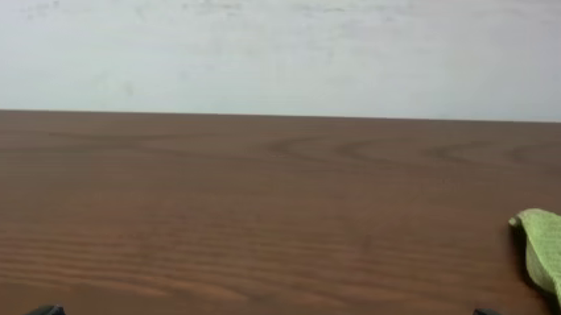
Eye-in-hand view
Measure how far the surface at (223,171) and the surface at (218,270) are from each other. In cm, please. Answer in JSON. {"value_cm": 16.2}
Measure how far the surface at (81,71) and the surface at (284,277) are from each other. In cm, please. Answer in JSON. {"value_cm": 48.3}
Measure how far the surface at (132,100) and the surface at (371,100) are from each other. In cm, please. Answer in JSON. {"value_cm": 36.1}
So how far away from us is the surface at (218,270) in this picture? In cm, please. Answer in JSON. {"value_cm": 34.4}
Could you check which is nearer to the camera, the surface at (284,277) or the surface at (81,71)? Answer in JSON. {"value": "surface at (284,277)"}
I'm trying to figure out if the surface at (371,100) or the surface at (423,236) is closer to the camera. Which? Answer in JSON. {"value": "surface at (423,236)"}
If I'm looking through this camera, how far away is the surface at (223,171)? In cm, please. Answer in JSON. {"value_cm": 48.6}
